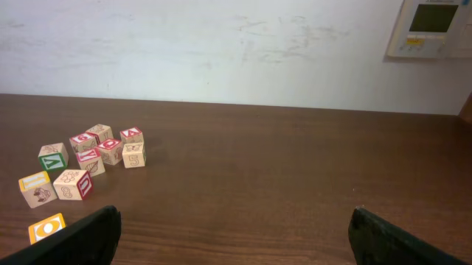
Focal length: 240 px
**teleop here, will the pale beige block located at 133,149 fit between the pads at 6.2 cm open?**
yes

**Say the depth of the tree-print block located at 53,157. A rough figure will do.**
38 cm

